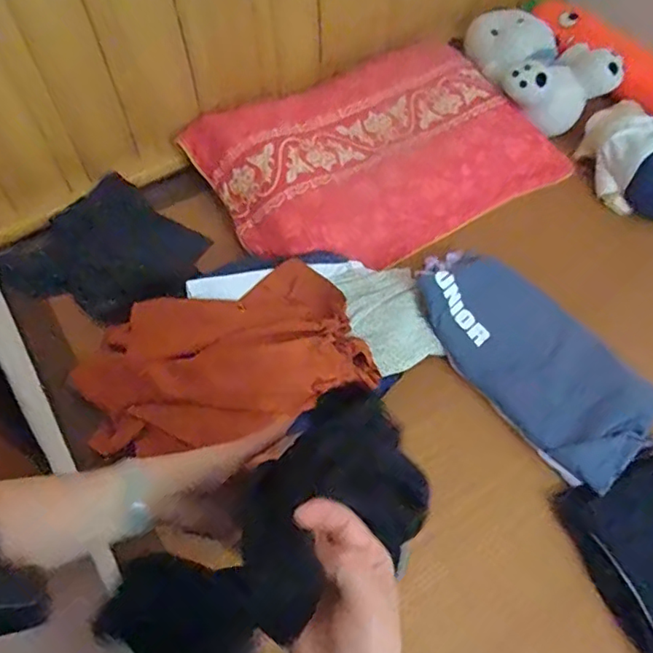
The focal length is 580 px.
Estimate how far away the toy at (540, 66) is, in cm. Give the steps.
Endpoints: (477, 17), (580, 118)
Actual span ~ 29.7 cm
Span in pixels = sqrt((580 - 477)**2 + (118 - 17)**2) = 144 px
Distance = focal length * actual span / span in pixels = 580 * 29.7 / 144 = 119.6 cm
